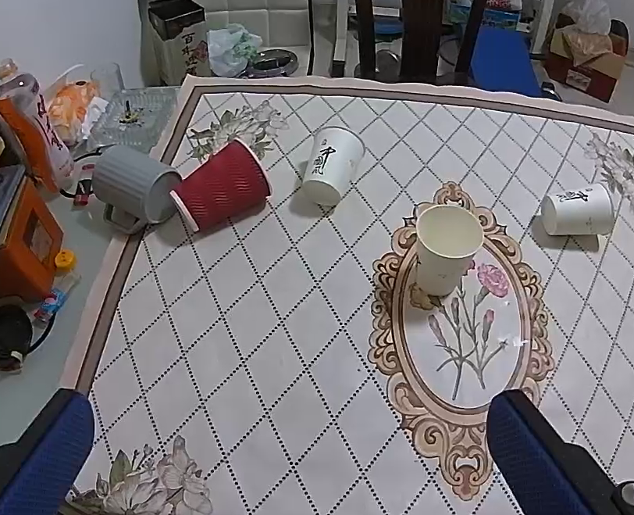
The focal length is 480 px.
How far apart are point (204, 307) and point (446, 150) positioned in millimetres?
423

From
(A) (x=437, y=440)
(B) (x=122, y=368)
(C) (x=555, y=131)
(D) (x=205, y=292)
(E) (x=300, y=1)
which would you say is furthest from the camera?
(E) (x=300, y=1)

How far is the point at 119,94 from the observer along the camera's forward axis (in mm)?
750

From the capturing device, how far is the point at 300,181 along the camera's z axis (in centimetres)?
66.1

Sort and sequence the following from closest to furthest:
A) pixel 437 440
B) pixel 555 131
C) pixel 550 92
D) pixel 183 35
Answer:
1. pixel 437 440
2. pixel 555 131
3. pixel 183 35
4. pixel 550 92

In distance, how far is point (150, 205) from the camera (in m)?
0.575

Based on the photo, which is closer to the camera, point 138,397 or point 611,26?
point 138,397

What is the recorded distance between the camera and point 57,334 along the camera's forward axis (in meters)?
0.525

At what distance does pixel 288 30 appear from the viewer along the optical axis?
141.9cm

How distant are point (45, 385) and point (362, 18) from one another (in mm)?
1234

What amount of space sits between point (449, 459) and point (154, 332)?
352 millimetres

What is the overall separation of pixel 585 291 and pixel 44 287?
2.274 feet

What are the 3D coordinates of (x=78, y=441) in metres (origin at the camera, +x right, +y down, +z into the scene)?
(-0.056, 0.044, 0.098)

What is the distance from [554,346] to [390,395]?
208mm

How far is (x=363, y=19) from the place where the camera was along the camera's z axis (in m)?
1.262

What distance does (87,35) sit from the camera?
866 mm

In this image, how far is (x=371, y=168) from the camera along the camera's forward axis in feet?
2.212

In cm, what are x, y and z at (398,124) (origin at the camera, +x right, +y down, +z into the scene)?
(13.1, -20.9, 73.1)

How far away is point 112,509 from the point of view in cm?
40.5

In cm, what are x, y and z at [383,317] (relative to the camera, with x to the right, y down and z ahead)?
(7.6, 6.8, 53.5)

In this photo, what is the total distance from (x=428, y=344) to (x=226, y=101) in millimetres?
522

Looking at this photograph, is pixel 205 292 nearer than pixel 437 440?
No

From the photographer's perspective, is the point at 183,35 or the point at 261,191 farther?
the point at 183,35
